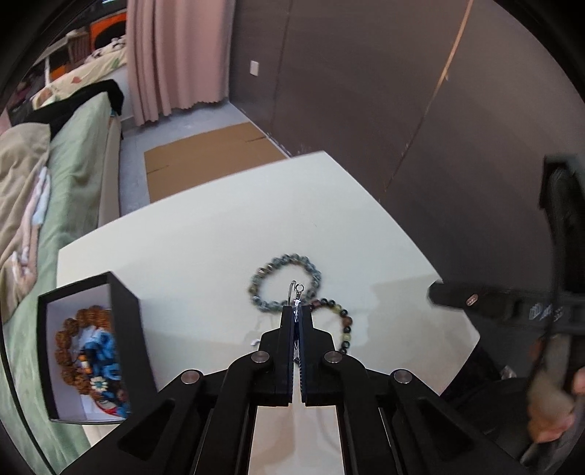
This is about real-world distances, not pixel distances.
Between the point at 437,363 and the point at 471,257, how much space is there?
0.452 metres

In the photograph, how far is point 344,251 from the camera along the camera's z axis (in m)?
0.248

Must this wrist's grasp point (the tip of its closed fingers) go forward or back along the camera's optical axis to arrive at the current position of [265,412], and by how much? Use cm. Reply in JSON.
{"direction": "forward", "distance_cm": 2.1}

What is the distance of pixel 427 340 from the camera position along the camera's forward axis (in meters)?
0.200

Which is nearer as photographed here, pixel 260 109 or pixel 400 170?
pixel 400 170

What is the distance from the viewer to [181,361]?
0.163m

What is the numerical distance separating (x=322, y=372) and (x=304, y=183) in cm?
26.4

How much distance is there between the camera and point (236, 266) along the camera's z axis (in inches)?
8.70

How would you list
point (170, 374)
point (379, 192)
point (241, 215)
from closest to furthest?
1. point (170, 374)
2. point (241, 215)
3. point (379, 192)

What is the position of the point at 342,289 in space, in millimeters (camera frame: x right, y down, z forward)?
(49, 36, 223)

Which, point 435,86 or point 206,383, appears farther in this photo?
point 435,86

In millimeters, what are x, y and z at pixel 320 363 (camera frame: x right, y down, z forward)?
(10, 41, 78)

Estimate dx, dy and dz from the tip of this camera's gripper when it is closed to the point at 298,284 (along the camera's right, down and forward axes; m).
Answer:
(0.005, -0.005, 0.090)

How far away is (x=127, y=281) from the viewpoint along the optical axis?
0.189 meters

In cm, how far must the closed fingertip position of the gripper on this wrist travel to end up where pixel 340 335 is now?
9.0

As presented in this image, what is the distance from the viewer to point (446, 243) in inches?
21.24

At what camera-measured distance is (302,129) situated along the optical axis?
0.893 metres

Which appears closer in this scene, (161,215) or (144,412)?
(144,412)

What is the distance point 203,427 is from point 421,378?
214 mm

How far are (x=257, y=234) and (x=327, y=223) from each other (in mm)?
84

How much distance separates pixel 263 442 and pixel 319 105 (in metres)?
0.960

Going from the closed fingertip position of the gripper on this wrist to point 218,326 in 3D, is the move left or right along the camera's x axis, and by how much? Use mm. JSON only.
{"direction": "left", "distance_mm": 68}

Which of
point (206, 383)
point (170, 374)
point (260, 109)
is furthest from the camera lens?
point (260, 109)

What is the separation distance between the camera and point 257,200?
0.271 m

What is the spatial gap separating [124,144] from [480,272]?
1848 millimetres

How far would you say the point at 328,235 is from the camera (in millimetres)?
257

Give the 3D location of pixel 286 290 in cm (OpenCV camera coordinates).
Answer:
(-0.7, 3.5, 21.6)
